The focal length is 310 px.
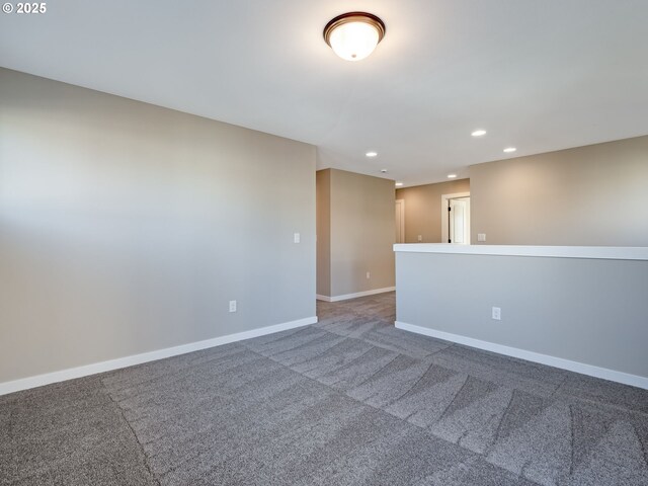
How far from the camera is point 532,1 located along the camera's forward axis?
5.70 feet

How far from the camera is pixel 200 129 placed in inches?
133

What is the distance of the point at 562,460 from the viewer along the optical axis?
5.42 feet

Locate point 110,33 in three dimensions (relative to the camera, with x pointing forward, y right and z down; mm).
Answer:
(2020, -1377, -1351)

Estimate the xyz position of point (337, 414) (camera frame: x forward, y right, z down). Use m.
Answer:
(2.09, 0.09, 1.15)

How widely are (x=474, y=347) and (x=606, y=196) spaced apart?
2.93 meters

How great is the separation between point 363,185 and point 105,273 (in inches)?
187

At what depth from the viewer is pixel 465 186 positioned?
6.81 m

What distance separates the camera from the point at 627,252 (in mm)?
2586

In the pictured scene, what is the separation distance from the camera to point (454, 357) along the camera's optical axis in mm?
3125

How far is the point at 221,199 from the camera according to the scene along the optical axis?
351 centimetres

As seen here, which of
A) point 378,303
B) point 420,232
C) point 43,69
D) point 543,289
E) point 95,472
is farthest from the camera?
point 420,232

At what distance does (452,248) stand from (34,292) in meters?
4.02

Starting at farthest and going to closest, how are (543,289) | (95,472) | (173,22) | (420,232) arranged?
(420,232), (543,289), (173,22), (95,472)

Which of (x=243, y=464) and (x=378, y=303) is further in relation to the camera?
(x=378, y=303)

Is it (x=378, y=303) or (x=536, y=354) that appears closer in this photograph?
(x=536, y=354)

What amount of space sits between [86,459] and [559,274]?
379 centimetres

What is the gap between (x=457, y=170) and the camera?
5.93 m

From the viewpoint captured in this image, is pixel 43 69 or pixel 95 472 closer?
pixel 95 472

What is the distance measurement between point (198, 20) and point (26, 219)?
6.75ft

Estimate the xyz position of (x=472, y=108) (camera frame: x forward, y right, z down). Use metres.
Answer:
(3.18, 1.51, -1.36)

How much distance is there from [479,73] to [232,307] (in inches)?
130

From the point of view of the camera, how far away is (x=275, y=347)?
3398 mm
